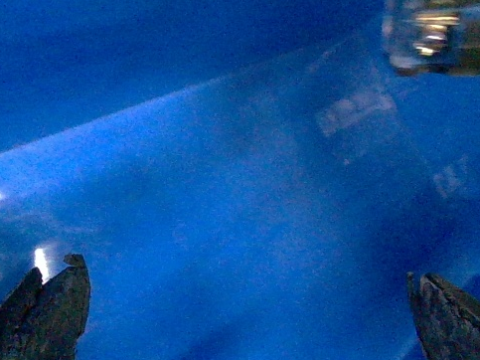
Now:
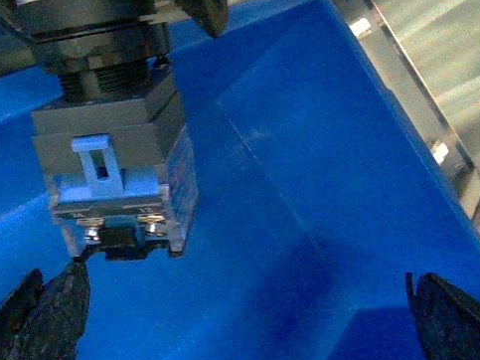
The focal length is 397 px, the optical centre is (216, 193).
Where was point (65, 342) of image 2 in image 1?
on the gripper
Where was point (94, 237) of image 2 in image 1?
moved
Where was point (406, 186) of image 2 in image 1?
out of view
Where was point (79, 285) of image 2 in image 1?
on the gripper
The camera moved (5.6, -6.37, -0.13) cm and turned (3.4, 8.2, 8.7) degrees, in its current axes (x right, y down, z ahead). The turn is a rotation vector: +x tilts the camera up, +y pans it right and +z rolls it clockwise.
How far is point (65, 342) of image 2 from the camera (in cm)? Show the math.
Same point in image 1: it moves with the camera, so can't triangulate
Depth by eye: about 8.9 cm
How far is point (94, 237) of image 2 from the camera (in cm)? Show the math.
Same point in image 1: it moved, so can't triangulate
Depth by eye: about 9.9 cm
